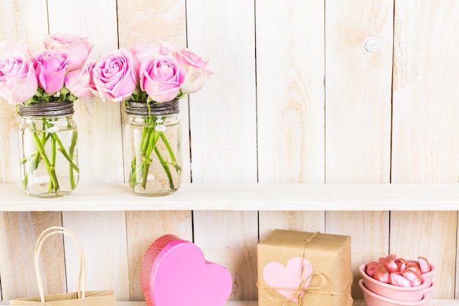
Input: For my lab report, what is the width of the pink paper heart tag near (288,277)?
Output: approximately 0.07 meters
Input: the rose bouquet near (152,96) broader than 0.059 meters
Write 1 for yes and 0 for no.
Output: 1
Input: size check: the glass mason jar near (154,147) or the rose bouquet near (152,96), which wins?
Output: the rose bouquet
